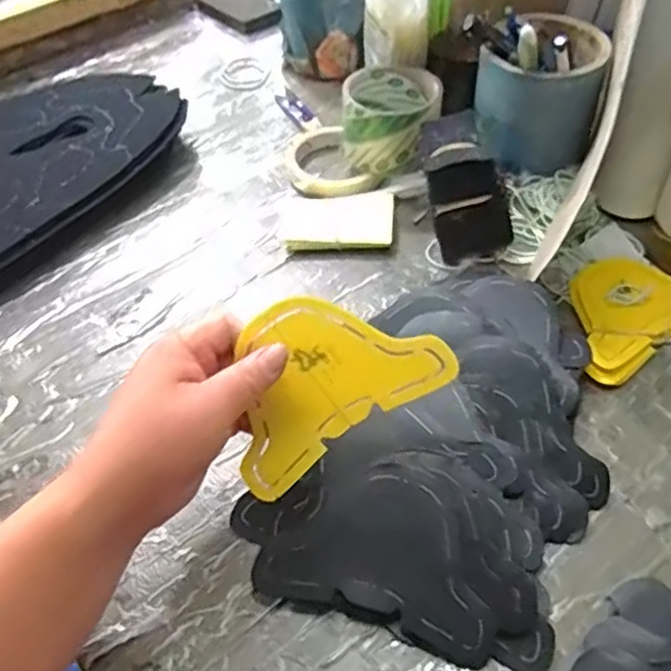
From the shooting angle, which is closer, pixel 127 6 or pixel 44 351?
pixel 44 351

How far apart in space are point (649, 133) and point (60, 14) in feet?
2.14

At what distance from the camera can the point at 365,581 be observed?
1.225 ft

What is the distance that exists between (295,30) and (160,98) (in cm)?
16.7

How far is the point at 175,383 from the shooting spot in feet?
1.08

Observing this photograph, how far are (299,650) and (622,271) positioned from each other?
0.37 m

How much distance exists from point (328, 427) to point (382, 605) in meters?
0.10

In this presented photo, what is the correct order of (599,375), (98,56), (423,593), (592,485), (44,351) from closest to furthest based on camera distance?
(423,593) → (592,485) → (599,375) → (44,351) → (98,56)

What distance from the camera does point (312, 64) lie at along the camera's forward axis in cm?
74.0

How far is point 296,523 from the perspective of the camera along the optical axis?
0.40 m

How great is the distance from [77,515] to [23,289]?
30.6 cm

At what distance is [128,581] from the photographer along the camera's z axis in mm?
395

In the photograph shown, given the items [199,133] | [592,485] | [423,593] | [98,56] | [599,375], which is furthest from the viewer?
[98,56]

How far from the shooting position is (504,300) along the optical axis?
488mm

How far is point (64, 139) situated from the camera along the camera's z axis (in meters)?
0.64

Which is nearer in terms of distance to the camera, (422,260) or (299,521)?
(299,521)

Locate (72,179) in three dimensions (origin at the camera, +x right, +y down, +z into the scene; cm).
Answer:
(-22.8, -13.6, 60.5)

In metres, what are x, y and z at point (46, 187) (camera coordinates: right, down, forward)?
(-0.247, -0.126, 0.597)

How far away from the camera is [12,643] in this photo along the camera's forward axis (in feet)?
0.99

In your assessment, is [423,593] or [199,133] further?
[199,133]

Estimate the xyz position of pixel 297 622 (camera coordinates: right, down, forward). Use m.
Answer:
(-0.021, 0.161, 0.376)

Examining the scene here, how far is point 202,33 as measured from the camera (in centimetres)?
84.9

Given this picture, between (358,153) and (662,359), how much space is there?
0.31 m
